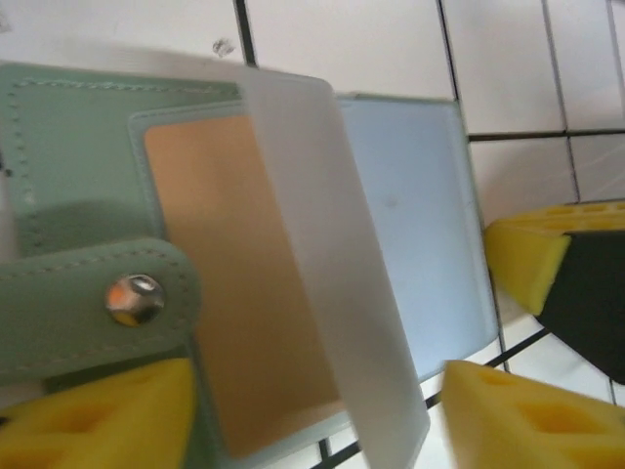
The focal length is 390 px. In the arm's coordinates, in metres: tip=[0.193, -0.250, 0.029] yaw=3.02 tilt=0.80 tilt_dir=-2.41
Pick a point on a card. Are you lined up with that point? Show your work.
Card: pixel (234, 282)
Going straight down, the gripper lands at: (288, 367)
Error right in the image ~ -0.015 m
Error up in the image ~ 0.023 m
Image right, in the arm's axes = (cos(yaw), sin(yaw)) = (cos(3.02), sin(3.02)) = (-0.993, 0.121)
Image up, in the arm's axes = (-sin(yaw), cos(yaw)) = (-0.121, -0.993)
Move = error right * image right + error up * image up = -0.015 * (-0.993, 0.121) + 0.023 * (-0.121, -0.993) = (0.012, -0.025) m
Goal = tip + move = (0.193, -0.250) + (0.012, -0.025) = (0.205, -0.275) m
Distance to move = sqrt(0.012**2 + (-0.025)**2) = 0.028 m
Lined up (within 0.02 m)? 0.028 >= 0.02, so no
